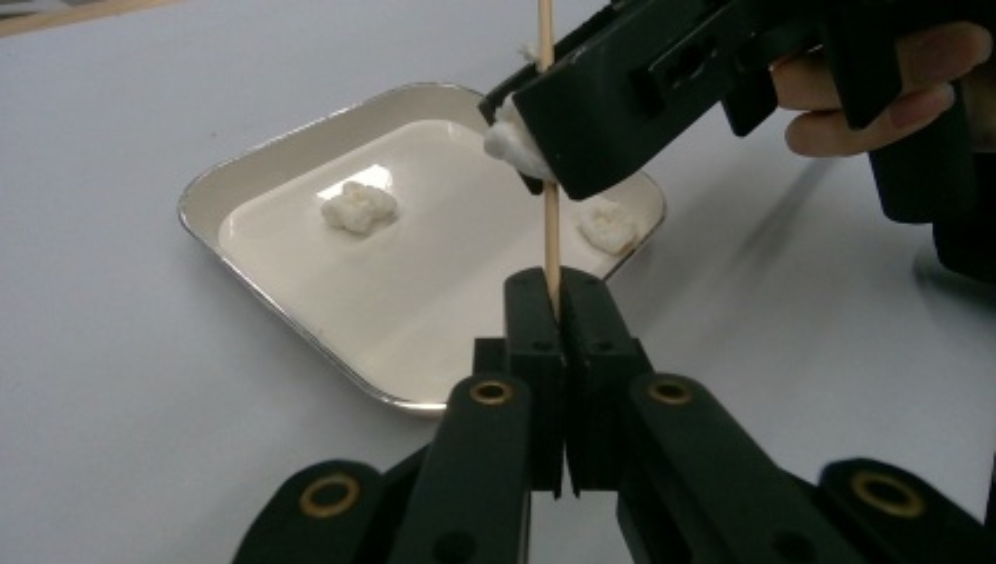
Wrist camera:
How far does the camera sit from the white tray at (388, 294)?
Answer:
0.19 m.
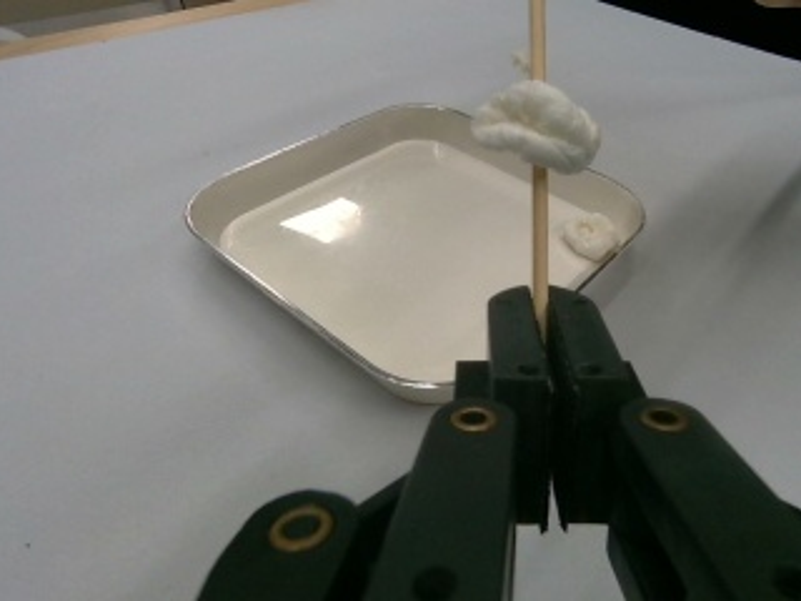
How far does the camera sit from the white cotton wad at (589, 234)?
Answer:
0.24 m.
